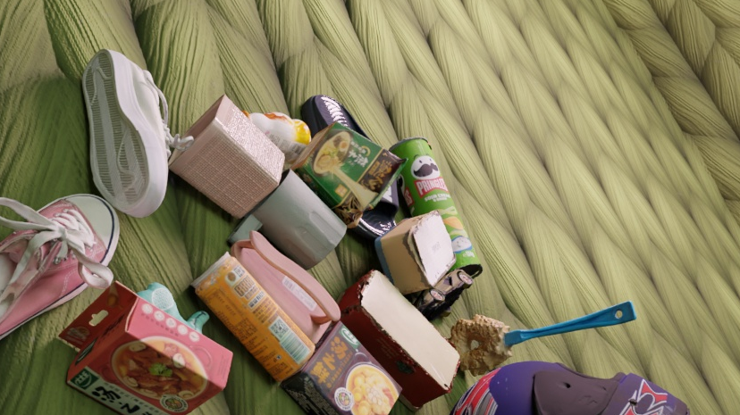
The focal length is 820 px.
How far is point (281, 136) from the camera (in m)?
1.07
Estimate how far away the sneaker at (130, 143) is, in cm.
91.4
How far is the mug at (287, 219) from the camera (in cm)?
100.9
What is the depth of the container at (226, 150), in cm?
98.8
